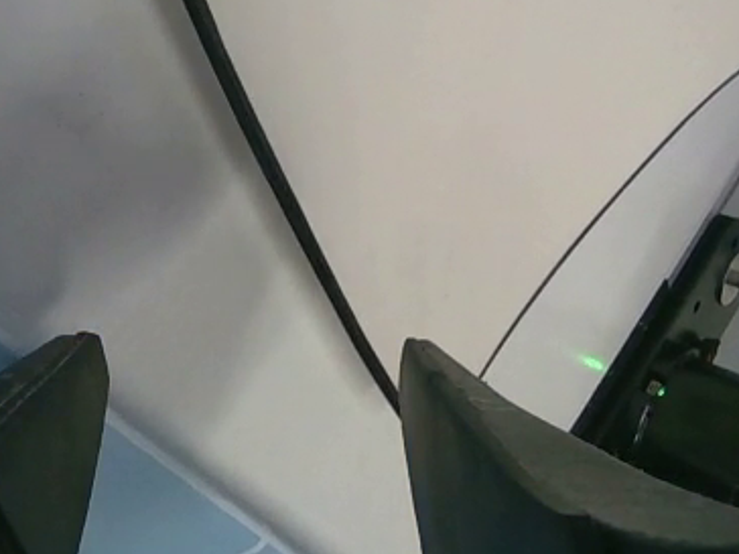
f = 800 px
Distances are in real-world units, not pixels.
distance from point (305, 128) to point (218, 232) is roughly 3cm
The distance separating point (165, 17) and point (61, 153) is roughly 3cm.
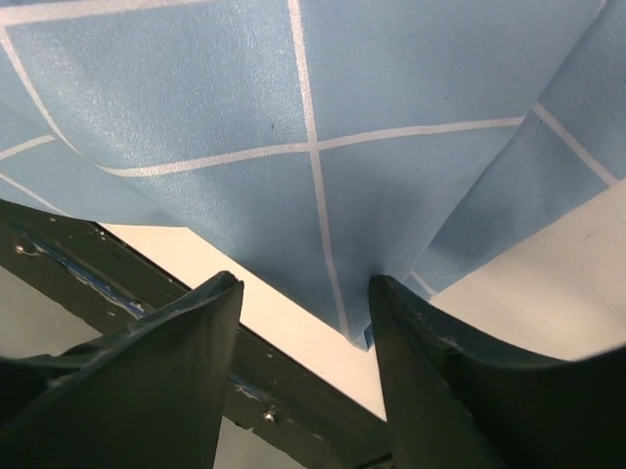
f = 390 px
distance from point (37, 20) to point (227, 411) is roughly 33cm
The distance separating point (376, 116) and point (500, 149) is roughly 5cm.
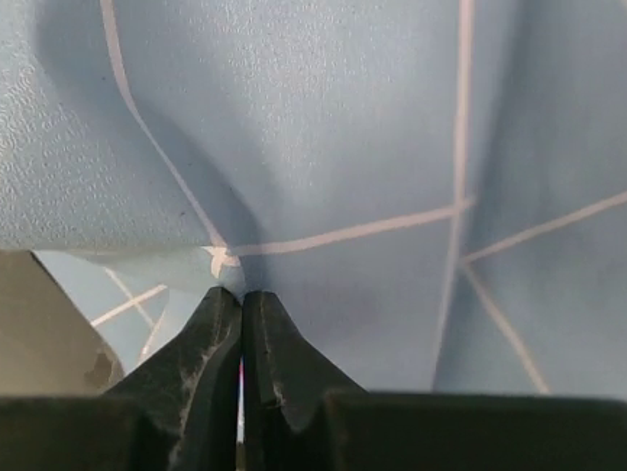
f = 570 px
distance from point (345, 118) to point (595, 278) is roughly 11cm
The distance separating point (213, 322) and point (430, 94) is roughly 10cm.
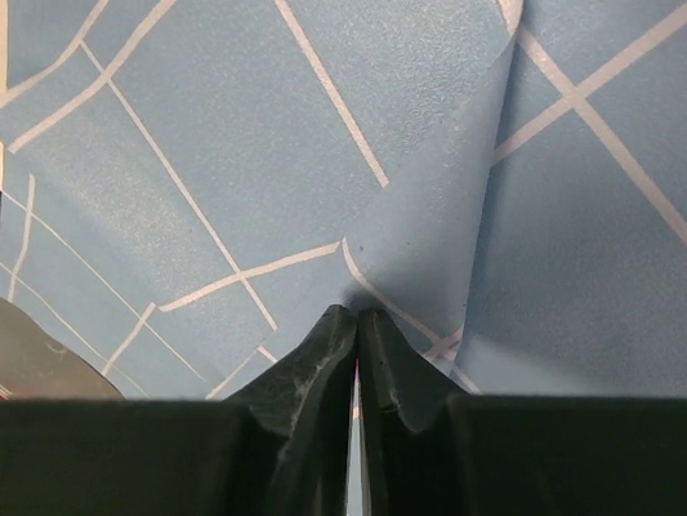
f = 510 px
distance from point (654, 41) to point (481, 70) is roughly 3cm
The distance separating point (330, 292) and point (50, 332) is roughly 28cm.
